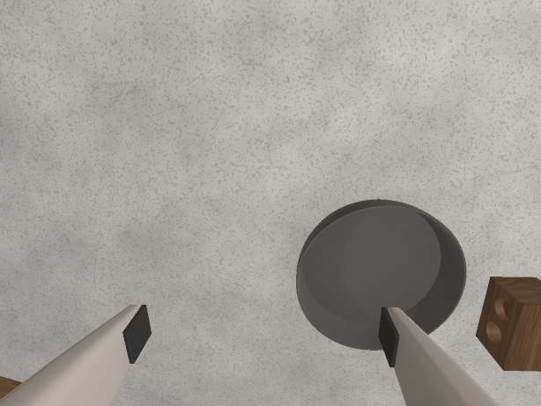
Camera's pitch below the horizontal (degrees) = 70°
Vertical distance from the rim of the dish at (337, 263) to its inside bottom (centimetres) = 2.7 centimeters
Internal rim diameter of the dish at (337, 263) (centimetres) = 12.6 centimeters
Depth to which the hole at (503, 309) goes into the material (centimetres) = 0.7 centimeters
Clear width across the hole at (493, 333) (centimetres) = 1.8 centimeters
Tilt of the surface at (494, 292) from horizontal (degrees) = 89°
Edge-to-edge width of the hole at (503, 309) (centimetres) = 1.8 centimeters
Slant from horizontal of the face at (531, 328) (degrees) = 0°
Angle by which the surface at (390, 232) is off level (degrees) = 0°
